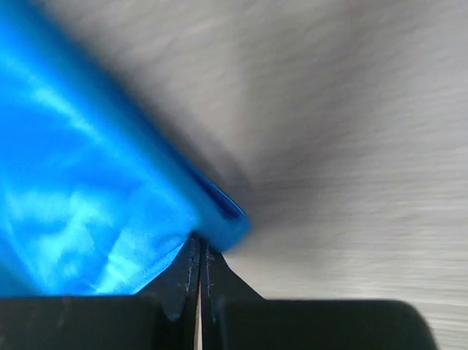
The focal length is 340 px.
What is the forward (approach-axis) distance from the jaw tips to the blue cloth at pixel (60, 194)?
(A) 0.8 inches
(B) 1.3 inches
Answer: B
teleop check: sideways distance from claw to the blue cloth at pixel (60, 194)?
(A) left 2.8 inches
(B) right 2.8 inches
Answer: A
